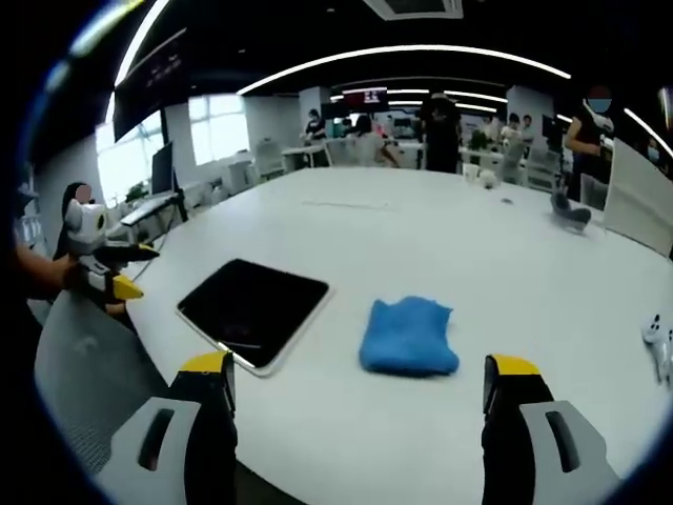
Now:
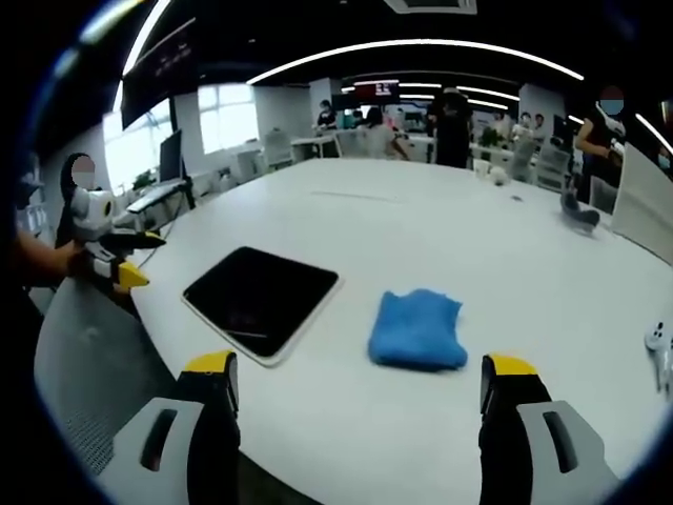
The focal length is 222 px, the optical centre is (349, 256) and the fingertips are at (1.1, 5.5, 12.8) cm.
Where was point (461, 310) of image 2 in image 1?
[451, 316]
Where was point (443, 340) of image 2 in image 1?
[434, 346]
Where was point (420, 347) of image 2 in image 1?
[410, 354]
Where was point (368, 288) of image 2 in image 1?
[359, 297]
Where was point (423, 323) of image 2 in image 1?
[413, 330]
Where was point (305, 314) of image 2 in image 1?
[297, 324]
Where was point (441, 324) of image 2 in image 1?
[431, 330]
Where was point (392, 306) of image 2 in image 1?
[383, 314]
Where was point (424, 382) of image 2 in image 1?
[417, 388]
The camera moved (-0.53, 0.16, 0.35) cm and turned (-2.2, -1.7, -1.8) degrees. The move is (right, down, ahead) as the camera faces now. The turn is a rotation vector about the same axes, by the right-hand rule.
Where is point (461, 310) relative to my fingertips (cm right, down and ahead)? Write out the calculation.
Match in image 1: (451, 316)
Lens distortion: too large to triangulate
Depth by eye ~ 24.4 cm
Right of the camera ~ 13.8 cm
Down from the camera ~ 6.7 cm
From the fingertips = (right, down, depth) - fingertips = (13.8, 6.7, 24.4) - (1.1, 5.5, 12.8) = (12.7, 1.2, 11.6) cm
Would the fingertips close on that exact spot? no
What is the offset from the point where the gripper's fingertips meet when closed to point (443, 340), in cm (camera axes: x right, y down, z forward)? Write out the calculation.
Match in image 1: (434, 346)
Lens distortion: too large to triangulate
Depth by eye ~ 18.9 cm
Right of the camera ~ 9.0 cm
Down from the camera ~ 8.0 cm
From the fingertips = (right, down, depth) - fingertips = (9.0, 8.0, 18.9) - (1.1, 5.5, 12.8) = (7.9, 2.5, 6.1) cm
Would the fingertips close on that exact spot? no
